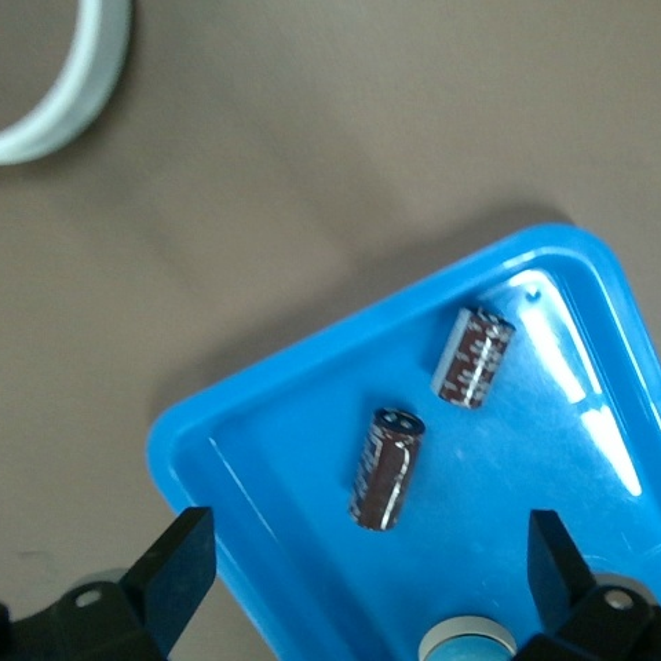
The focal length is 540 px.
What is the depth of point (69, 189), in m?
0.272
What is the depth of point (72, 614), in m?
0.099
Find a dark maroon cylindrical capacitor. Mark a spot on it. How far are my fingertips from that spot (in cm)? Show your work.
Where the fingertips would meet: pixel (371, 538), depth ≈ 16.4 cm
Dark maroon cylindrical capacitor: pixel (395, 433), depth ≈ 27.0 cm
Forward = object depth − fingertip depth = 27.0 − 16.4 = 10.6 cm
Right of the fingertips ≈ 0.6 cm
Down from the fingertips ≈ -1.3 cm
Straight-line distance = √(forward² + right² + down²) = √(10.6² + 0.6² + (-1.3)²) = 10.7 cm
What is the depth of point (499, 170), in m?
0.266
